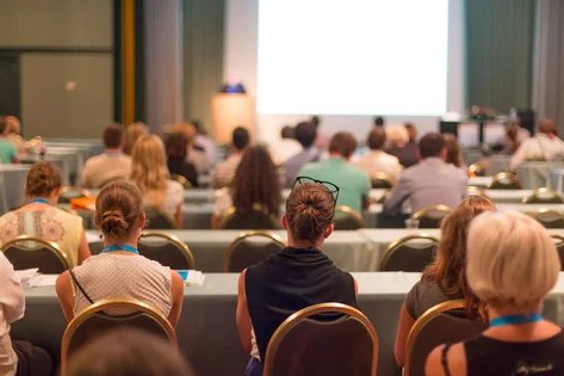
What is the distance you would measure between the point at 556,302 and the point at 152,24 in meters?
16.1

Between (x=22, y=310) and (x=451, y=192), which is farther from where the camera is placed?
(x=451, y=192)

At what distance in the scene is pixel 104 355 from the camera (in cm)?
118

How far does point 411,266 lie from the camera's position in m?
4.80

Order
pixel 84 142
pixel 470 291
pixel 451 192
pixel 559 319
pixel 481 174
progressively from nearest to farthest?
pixel 470 291 < pixel 559 319 < pixel 451 192 < pixel 481 174 < pixel 84 142

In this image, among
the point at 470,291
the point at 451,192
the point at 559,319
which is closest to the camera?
the point at 470,291

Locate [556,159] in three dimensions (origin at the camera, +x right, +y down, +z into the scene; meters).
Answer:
(3.76, -0.39, 12.83)

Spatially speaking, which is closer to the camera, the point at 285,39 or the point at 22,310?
the point at 22,310

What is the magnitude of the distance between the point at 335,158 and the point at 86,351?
5.89 metres

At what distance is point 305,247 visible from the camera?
10.7 feet

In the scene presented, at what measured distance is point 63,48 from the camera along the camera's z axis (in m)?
18.2

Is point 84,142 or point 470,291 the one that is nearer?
point 470,291

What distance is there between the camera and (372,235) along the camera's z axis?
563 cm

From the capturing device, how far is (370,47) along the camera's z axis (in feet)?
60.9

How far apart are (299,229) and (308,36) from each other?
1568 cm

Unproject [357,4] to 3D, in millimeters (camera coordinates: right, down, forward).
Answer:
(1483, -3625, 18540)

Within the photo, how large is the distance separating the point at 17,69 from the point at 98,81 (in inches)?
61.7

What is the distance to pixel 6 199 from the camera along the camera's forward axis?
989cm

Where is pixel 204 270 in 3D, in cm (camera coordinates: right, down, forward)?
(-45, 48, 548)

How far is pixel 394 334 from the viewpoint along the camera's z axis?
3976 mm

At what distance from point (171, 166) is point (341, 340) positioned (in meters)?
6.28

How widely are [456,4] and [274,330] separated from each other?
16796mm

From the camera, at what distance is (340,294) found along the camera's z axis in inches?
125
